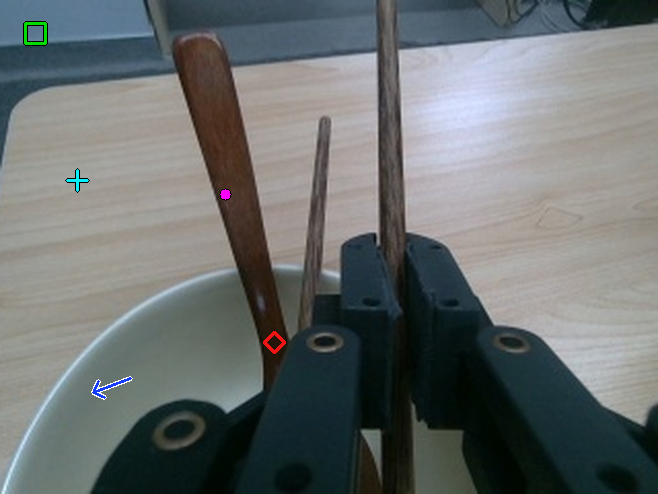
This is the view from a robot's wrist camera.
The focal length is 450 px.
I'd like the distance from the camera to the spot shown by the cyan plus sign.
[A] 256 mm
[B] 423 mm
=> [A]
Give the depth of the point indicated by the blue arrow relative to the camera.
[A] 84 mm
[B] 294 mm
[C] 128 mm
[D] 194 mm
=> [C]
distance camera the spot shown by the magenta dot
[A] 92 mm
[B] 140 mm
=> [B]
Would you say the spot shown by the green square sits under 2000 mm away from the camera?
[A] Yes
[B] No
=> [A]
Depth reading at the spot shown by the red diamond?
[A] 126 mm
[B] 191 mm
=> [A]
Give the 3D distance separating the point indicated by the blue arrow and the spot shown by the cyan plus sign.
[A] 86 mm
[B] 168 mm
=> [B]
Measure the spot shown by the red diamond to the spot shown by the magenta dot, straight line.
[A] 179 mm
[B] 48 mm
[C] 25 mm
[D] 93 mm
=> [B]
